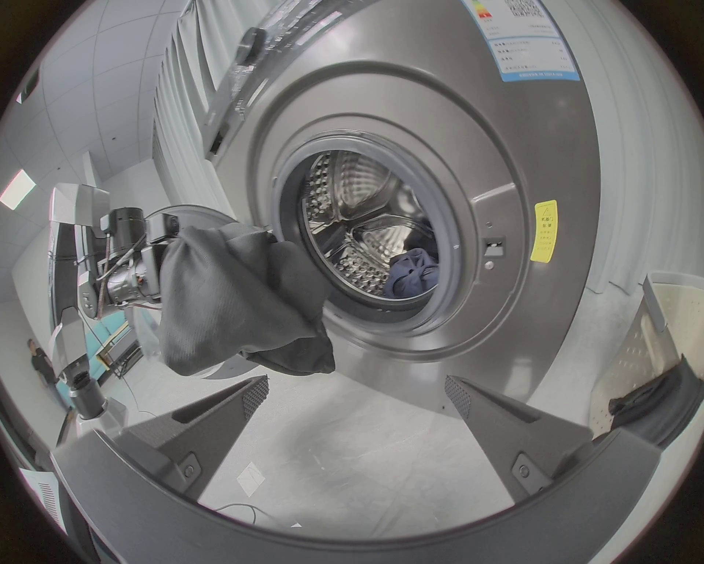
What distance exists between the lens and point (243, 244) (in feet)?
0.472

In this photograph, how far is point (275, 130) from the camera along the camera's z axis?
21.6 centimetres

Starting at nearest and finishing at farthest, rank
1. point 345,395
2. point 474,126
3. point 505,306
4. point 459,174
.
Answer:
point 474,126
point 459,174
point 505,306
point 345,395

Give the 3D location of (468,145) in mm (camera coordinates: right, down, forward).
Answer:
(95, -112, 121)

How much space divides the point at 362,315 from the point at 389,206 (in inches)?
12.31

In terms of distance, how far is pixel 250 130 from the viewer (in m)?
0.224

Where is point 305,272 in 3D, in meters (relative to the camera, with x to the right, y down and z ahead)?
(-0.047, -0.009, 0.183)

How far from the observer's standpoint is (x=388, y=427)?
0.435 meters

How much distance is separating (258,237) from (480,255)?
0.692ft

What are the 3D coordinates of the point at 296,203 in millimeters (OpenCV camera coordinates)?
(-107, -146, 334)

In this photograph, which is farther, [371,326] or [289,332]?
[371,326]

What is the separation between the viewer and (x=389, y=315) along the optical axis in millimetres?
344

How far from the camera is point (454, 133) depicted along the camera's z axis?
122 mm

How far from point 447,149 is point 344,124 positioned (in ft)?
0.367

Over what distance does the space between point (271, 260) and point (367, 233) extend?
19.55 inches

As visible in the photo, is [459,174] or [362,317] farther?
[362,317]

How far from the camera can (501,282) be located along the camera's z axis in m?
0.167

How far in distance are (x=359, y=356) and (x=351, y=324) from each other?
114mm

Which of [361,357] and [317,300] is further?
[361,357]

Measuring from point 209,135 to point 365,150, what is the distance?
0.362m

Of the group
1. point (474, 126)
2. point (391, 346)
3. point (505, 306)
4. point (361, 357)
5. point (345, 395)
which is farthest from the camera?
point (345, 395)

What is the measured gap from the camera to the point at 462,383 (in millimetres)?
83

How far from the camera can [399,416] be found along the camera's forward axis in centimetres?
45.0
